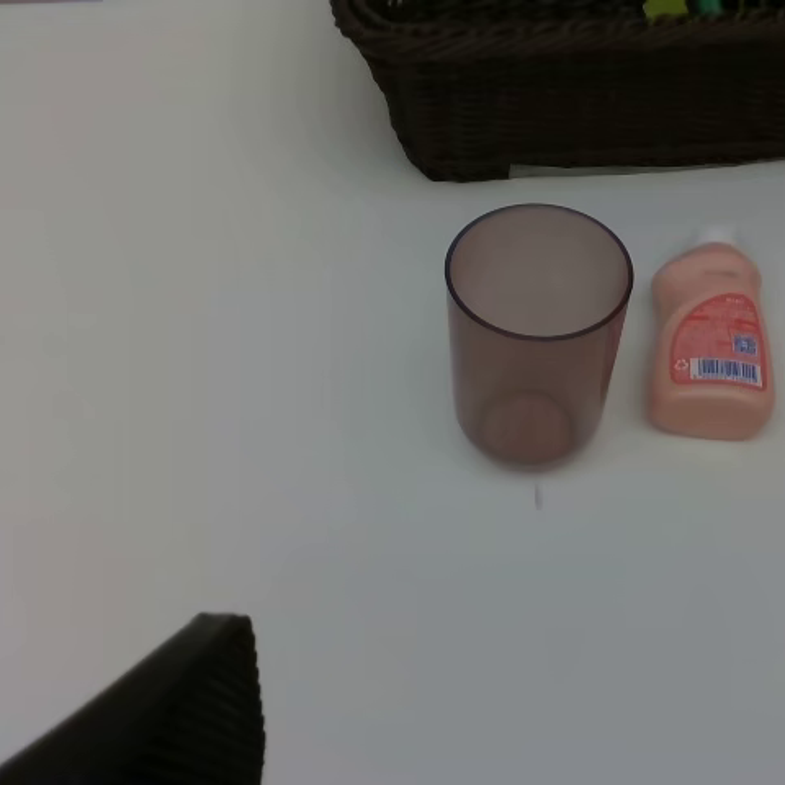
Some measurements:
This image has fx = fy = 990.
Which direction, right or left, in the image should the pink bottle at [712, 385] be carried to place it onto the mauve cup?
left
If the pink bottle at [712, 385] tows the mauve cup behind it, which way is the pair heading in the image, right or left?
right
